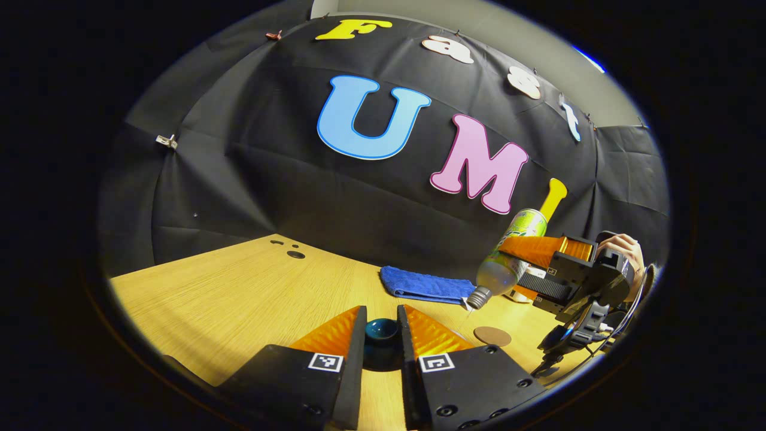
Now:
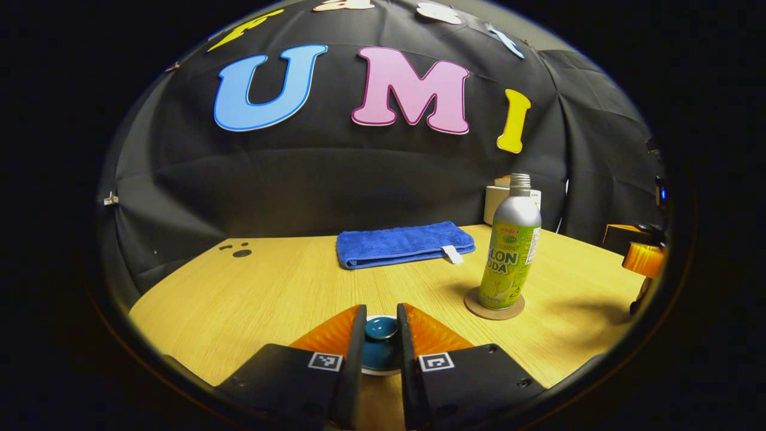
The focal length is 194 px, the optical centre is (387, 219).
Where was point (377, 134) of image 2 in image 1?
[442, 198]
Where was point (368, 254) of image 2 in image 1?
[411, 288]
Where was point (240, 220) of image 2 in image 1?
[298, 224]
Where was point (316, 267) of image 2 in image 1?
[367, 287]
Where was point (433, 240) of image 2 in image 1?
[456, 291]
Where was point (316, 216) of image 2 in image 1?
[368, 245]
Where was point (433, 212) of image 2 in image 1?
[457, 270]
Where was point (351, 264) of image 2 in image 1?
[399, 293]
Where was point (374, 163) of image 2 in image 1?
[431, 220]
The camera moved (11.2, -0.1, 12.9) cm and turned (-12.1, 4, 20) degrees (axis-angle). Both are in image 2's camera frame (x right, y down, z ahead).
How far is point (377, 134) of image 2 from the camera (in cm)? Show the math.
Same point in image 1: (442, 198)
Lens distortion: too large to triangulate
Estimated depth ≈ 49.3 cm
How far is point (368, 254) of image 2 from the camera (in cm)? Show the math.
Same point in image 1: (411, 288)
Lens distortion: too large to triangulate
Estimated depth ≈ 37.8 cm
